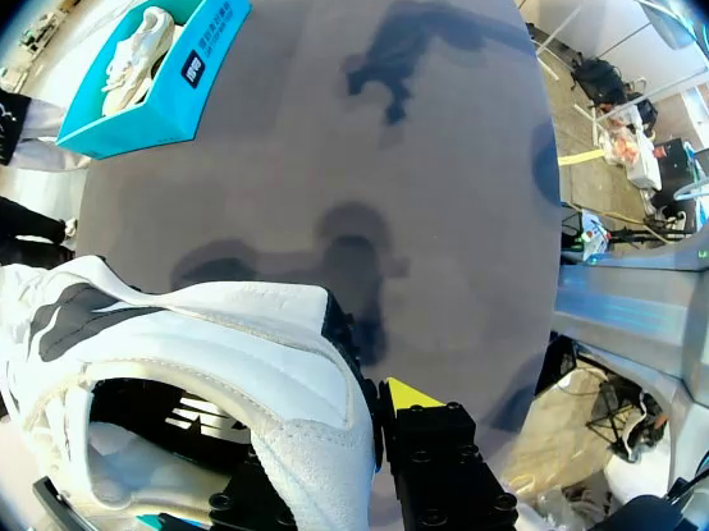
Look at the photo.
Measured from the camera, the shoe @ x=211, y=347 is 0.08 m away.
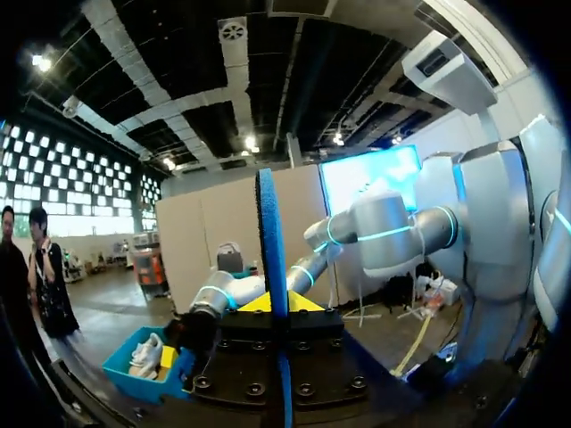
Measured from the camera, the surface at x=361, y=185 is 1.73 m away.
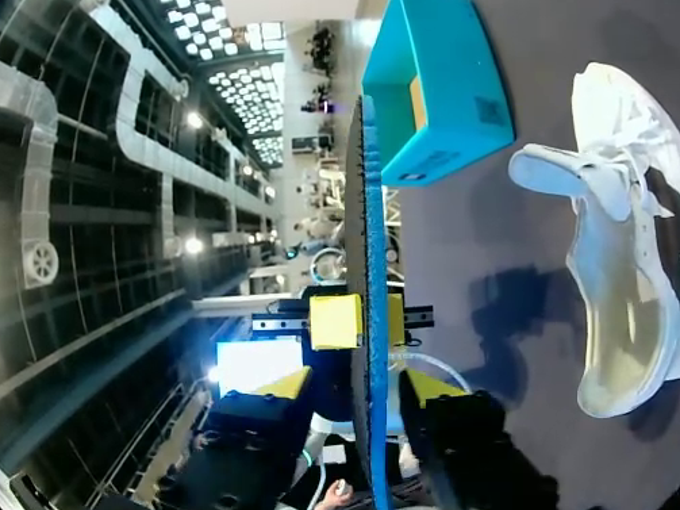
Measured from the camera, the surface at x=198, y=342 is 6.42 m away.
